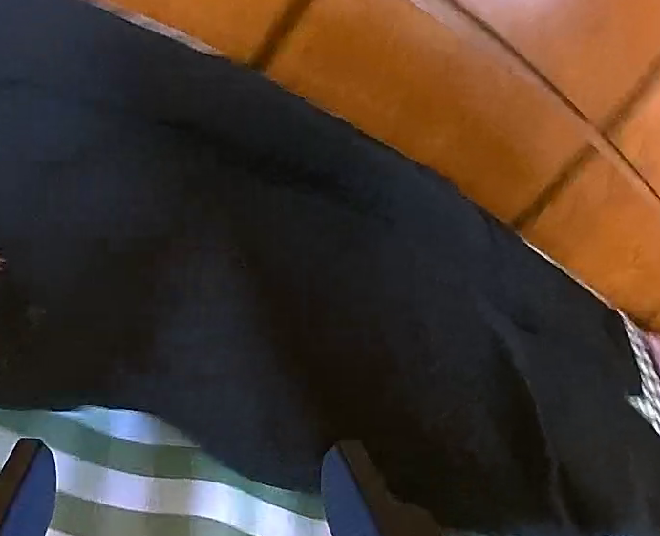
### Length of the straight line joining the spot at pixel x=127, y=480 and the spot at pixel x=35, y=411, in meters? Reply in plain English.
My estimate is 0.036m.

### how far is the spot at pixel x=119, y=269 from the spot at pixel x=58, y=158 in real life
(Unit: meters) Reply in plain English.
0.065m or so.

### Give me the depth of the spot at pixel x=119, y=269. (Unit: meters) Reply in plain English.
Roughly 0.219m from the viewpoint.

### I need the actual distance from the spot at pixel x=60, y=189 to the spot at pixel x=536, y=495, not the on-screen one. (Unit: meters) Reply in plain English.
roughly 0.282m

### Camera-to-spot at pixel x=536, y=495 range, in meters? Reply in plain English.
Maybe 0.289m.

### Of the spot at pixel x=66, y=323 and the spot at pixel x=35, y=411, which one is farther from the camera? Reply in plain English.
Probably the spot at pixel x=66, y=323.

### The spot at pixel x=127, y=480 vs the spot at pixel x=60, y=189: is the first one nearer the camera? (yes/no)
Yes

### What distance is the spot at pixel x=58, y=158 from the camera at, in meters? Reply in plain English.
0.237m or so.

